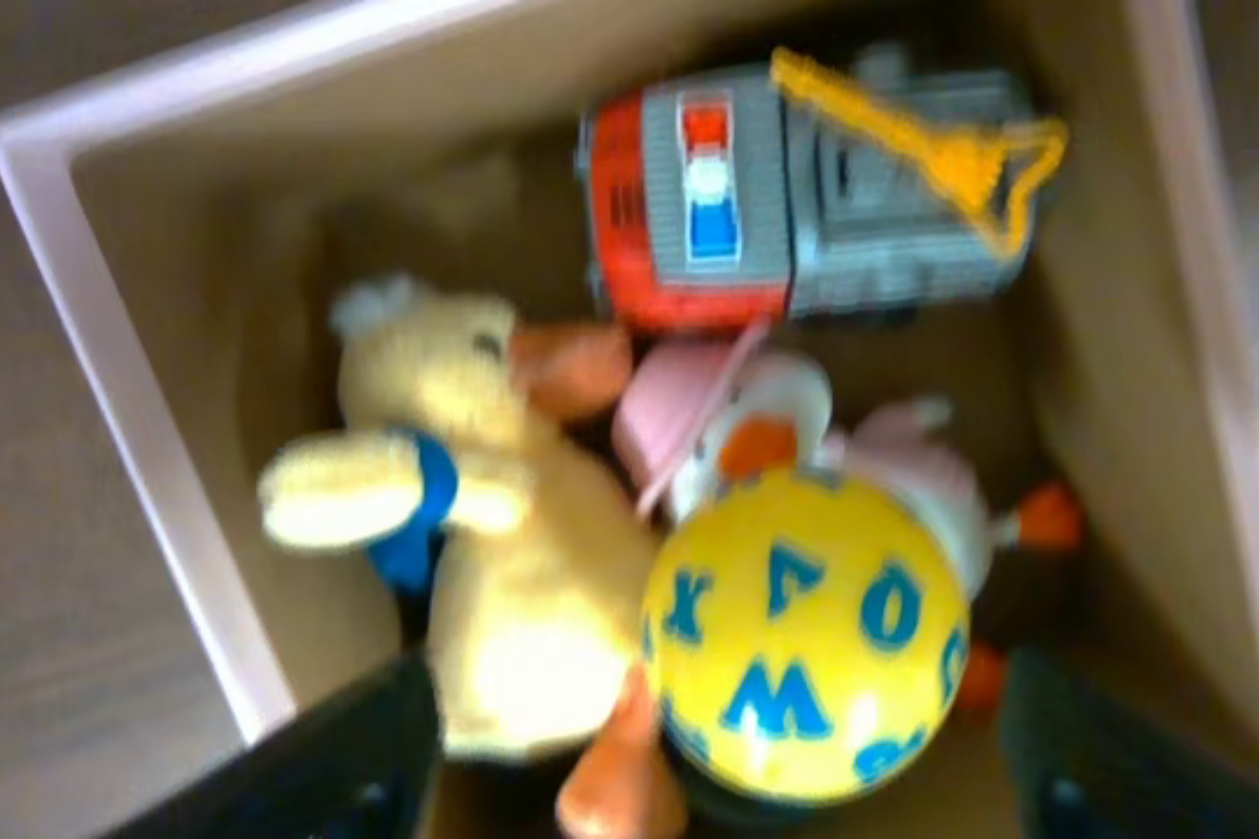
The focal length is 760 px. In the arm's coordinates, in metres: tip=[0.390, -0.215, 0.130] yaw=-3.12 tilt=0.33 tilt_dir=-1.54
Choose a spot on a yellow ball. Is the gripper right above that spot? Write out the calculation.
Yellow ball: at (807, 616)
Where the gripper would land: (720, 578)
Gap right in the image ≈ 0.016 m
Gap up in the image ≈ -0.004 m
Image right, in the arm's axes = (cos(yaw), sin(yaw)) = (cos(-3.12), sin(-3.12)) = (-1.000, -0.022)
Image up, in the arm's axes = (-sin(yaw), cos(yaw)) = (0.022, -1.000)
Move = gap right × image right + gap up × image up = 0.016 × (-1.000, -0.022) + (-0.004) × (0.022, -1.000) = (-0.016, 0.004) m
Goal = tip + move = (0.390, -0.215) + (-0.016, 0.004) = (0.374, -0.211) m
Length of the move = √((-0.016)² + 0.004²) = 0.016 m
Lined up (within 0.02 m)? 0.016 < 0.02, so yes
